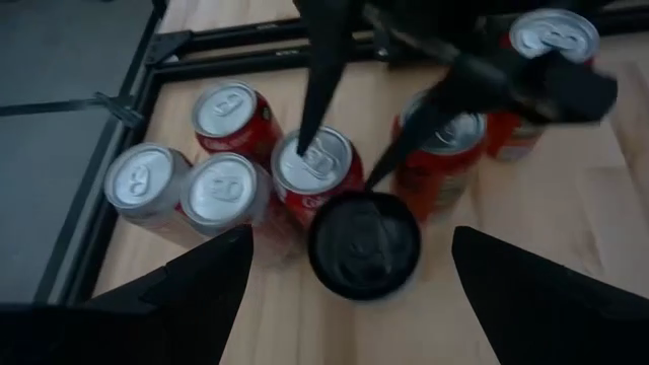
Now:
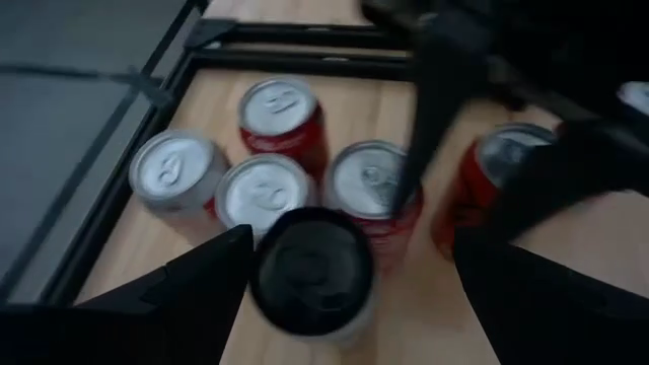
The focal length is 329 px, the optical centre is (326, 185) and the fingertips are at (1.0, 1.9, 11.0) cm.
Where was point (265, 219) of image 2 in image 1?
[227, 209]
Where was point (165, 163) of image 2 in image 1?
[135, 176]
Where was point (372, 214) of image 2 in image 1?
[315, 189]
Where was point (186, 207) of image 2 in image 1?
[159, 211]
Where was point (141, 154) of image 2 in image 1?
[113, 171]
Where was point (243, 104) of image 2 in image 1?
[196, 113]
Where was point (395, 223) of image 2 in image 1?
[336, 193]
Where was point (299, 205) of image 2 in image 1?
[253, 192]
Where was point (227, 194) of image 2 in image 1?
[191, 193]
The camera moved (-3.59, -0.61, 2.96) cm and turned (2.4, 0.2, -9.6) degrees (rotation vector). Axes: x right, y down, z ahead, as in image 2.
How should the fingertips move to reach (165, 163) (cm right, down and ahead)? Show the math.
Same point in image 1: (135, 176)
Lens distortion: small
Corrected for the turn = (135, 176) rotated by (-2.4, -0.2, 9.6) degrees = (137, 158)
Disparity in x = 137 - 165 = -28 px
Pixels from centre = 137 - 326 = -189 px
Depth = (focal length · move right - pixels from centre · move ahead) / disparity = (329 · (-3.59) - (-189) · 2.96) / (-28) = (-1181.11 - (-559.44)) / (-28) = -621.67 / (-28) = 22.2 cm
Right of the camera = (x - centre x) · depth / focal length = (165 - 326) · 22.2 / 329 = -10.9 cm
Down from the camera = (y - centre y) · depth / focal length = (163 - 185) · 22.2 / 329 = -1.5 cm
Offset = (right, down, depth) - fingertips = (-10.9, -1.5, 22.2) - (1.0, 1.9, 11.0) = (-11.9, -3.4, 11.2) cm
If I closed now, would that point be between the fingertips? no
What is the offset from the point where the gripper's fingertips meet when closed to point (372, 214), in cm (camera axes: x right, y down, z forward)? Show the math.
Same point in image 1: (315, 189)
Lens distortion: small
Corrected for the turn = (315, 189) rotated by (-2.4, -0.2, 9.6) degrees = (312, 201)
Disparity in x = 312 - 372 = -60 px
Pixels from centre = 312 - 326 = -14 px
Depth = (focal length · move right - pixels from centre · move ahead) / disparity = (329 · (-3.59) - (-14) · 2.96) / (-60) = (-1181.11 - (-41.44)) / (-60) = -1139.67 / (-60) = 19.0 cm
Right of the camera = (x - centre x) · depth / focal length = (372 - 326) · 19.0 / 329 = 2.7 cm
Down from the camera = (y - centre y) · depth / focal length = (214 - 185) · 19.0 / 329 = 1.7 cm
Offset = (right, down, depth) - fingertips = (2.7, 1.7, 19.0) - (1.0, 1.9, 11.0) = (1.7, -0.2, 8.0) cm
If I closed now, would that point be between the fingertips? no
